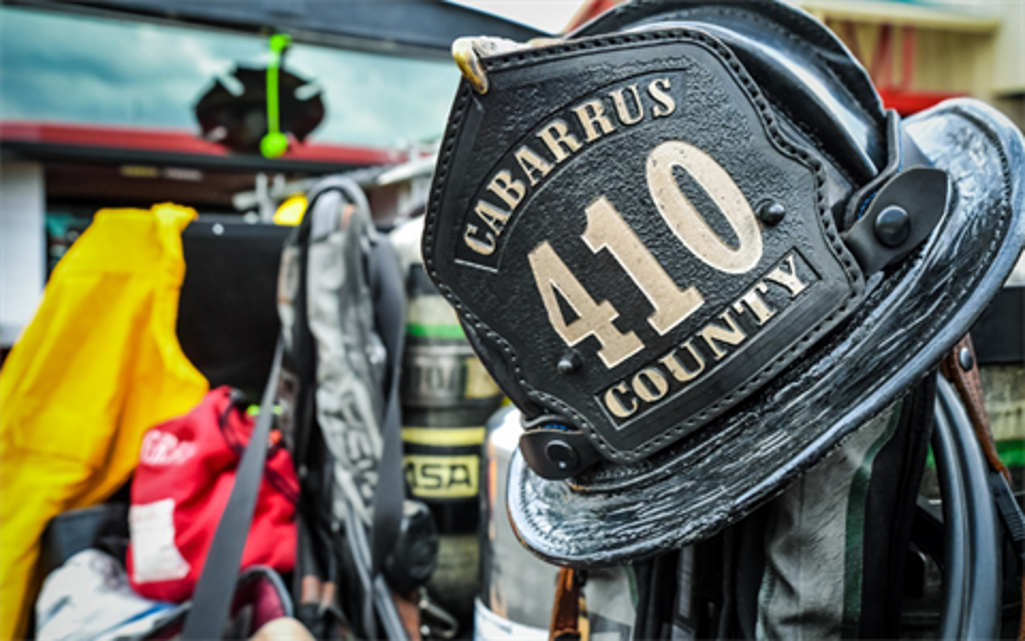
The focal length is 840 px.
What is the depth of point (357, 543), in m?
0.78
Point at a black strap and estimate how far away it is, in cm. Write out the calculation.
Position in the image: (391, 404)
Opposite edges: (379, 571), (387, 242)
Size in the image = sqrt((387 - 379)**2 + (571 - 242)**2) = 329 px
Actual size ~ 31.6 cm
Depth = focal length * actual size / size in the image = 840 * 31.6 / 329 = 80.7 cm
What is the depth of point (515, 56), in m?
0.40
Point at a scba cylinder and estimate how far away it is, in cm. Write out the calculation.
Position in the image: (445, 428)
Opposite edges: (419, 219), (466, 629)
Size in the image = sqrt((466 - 419)**2 + (629 - 219)**2) = 413 px
Actual size ~ 40.7 cm
Depth = focal length * actual size / size in the image = 840 * 40.7 / 413 = 82.8 cm
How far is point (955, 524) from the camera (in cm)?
42.7
